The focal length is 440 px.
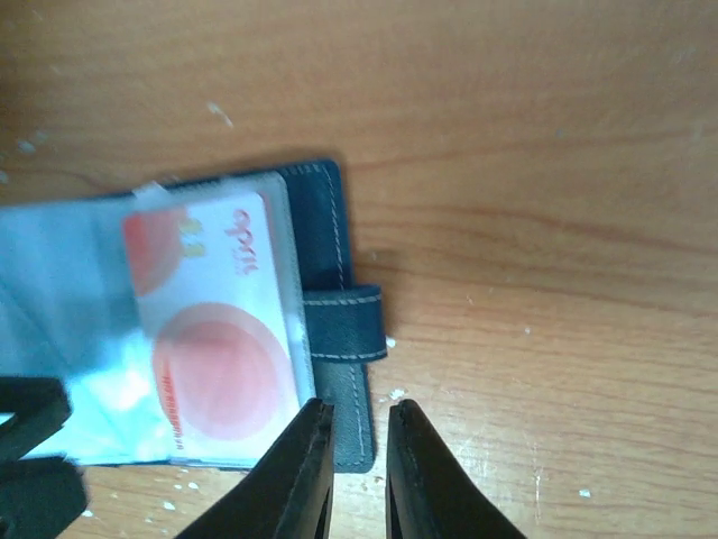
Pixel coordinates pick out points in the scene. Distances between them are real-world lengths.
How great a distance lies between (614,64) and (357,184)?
79 millimetres

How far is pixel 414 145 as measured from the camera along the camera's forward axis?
133 mm

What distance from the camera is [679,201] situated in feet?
0.389

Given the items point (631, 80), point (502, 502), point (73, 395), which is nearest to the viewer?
point (631, 80)

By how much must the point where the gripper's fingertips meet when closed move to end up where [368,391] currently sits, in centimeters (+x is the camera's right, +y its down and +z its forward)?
(0.2, 0.8, 4.9)

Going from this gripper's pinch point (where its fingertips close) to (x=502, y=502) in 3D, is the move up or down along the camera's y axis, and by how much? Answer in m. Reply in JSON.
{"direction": "down", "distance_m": 0.043}

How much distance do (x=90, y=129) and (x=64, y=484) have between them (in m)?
0.120

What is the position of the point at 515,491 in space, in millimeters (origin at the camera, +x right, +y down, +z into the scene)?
(50, 71, 139)

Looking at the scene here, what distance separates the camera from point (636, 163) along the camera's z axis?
120 mm

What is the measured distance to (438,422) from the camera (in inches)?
5.60

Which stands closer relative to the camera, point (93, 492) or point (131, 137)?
point (131, 137)

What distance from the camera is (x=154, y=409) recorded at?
0.516 ft

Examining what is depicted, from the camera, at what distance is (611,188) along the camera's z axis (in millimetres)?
122

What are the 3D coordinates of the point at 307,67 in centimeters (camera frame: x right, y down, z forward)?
(-1.6, -6.3, 13.8)

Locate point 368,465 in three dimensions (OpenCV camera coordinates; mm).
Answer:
(3, 66, 146)

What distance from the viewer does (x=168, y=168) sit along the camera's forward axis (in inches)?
6.06

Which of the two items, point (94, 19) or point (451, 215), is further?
point (94, 19)

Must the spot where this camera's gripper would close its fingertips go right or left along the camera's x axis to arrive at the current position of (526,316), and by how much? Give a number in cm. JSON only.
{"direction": "right", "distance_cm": 4.9}

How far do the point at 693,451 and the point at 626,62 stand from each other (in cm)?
11.2

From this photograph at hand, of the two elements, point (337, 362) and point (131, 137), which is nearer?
point (337, 362)

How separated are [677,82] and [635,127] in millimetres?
14

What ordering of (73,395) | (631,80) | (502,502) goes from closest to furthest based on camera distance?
(631,80), (502,502), (73,395)

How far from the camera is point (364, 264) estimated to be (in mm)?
142

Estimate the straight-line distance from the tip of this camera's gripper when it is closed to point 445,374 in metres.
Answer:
0.051

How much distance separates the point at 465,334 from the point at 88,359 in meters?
0.136

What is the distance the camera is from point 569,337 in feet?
0.425

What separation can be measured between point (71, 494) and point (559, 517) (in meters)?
0.139
